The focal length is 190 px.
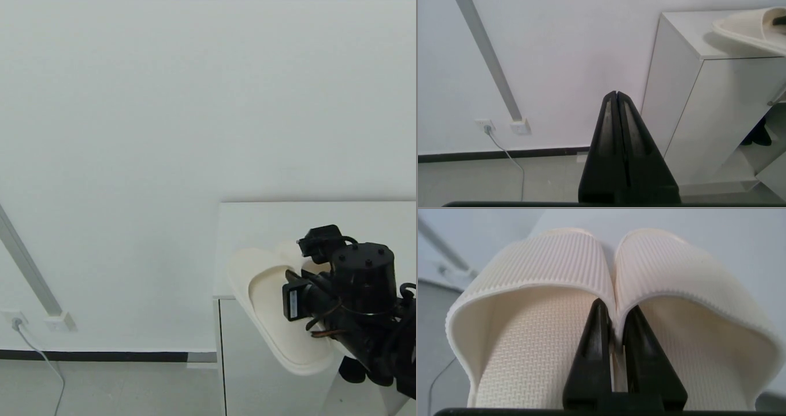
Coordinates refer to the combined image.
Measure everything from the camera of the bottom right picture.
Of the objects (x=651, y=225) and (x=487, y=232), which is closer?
(x=651, y=225)

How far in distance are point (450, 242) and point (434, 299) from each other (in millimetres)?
738

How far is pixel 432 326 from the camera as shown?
3.688ft

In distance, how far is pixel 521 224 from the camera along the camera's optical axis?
507 millimetres

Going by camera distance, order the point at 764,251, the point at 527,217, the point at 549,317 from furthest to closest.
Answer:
the point at 527,217 → the point at 764,251 → the point at 549,317

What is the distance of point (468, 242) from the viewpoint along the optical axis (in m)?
0.65

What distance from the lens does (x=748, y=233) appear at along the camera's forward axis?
0.753 ft

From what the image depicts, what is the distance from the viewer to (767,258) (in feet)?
0.71

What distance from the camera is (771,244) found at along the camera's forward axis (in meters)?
0.23

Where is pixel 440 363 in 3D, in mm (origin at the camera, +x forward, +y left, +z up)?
(1035, 874, -281)

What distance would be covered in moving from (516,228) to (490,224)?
8.4 cm

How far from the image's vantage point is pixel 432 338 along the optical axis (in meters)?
1.09

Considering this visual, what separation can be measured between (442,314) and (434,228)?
727mm

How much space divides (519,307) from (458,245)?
0.75 m

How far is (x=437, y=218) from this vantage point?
58.5cm

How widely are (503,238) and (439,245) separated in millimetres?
358

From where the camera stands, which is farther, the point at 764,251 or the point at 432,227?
the point at 432,227

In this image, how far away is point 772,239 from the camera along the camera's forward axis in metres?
0.23

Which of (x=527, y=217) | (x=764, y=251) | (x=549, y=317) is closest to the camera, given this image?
(x=549, y=317)

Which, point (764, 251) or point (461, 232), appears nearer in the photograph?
point (764, 251)

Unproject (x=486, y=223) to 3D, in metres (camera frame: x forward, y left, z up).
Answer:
(0.537, 0.323, 0.255)

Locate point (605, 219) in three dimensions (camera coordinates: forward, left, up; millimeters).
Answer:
(252, -8, 125)

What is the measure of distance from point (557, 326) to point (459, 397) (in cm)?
115.6
